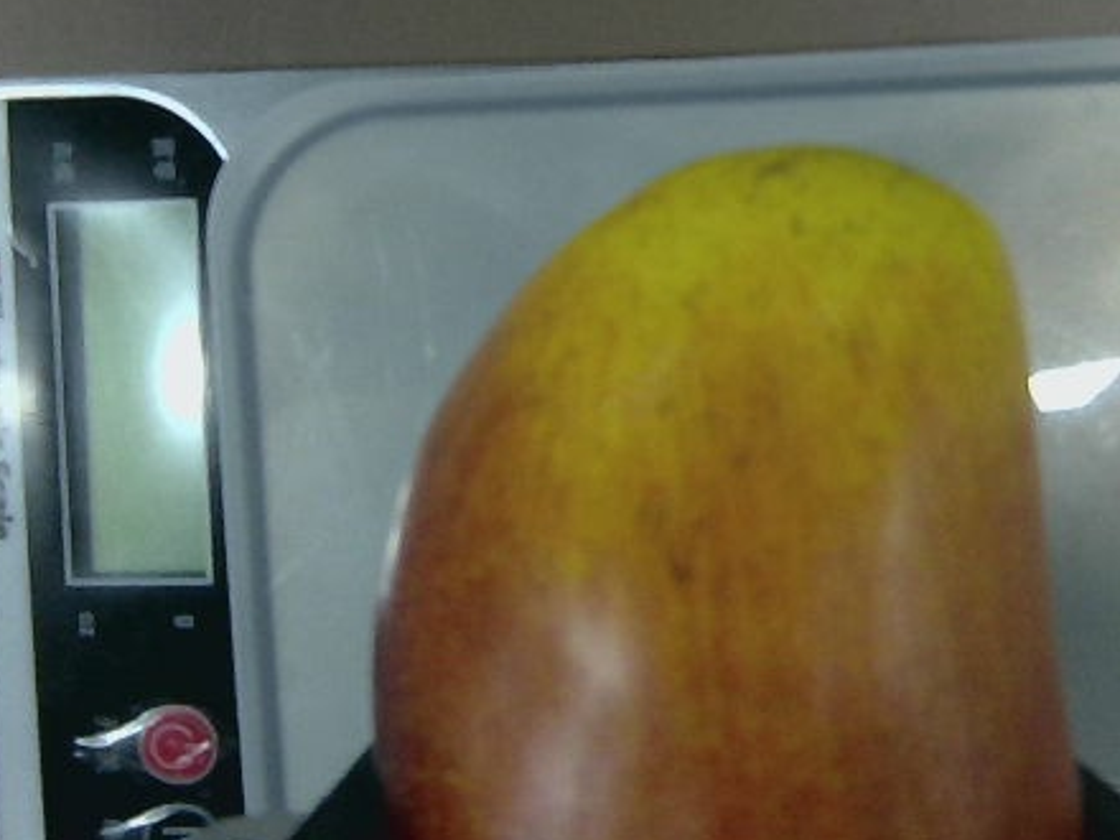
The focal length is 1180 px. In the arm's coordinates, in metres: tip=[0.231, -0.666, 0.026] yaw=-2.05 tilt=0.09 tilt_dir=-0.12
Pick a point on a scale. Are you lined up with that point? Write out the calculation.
Scale: at (189, 304)
Where the gripper would land: (684, 643)
Error right in the image ~ -0.068 m
Error up in the image ~ 0.057 m
Image right, in the arm's axes = (cos(yaw), sin(yaw)) = (cos(-2.05), sin(-2.05)) = (-0.461, -0.887)
Image up, in the arm's axes = (-sin(yaw), cos(yaw)) = (0.887, -0.461)
Move = error right * image right + error up * image up = -0.068 * (-0.461, -0.887) + 0.057 * (0.887, -0.461) = (0.082, 0.034) m
Target = tip + move = (0.231, -0.666) + (0.082, 0.034) = (0.313, -0.632) m
Length of the move = sqrt(0.082**2 + 0.034**2) = 0.089 m
Lined up (within 0.02 m)? 0.089 >= 0.02, so no
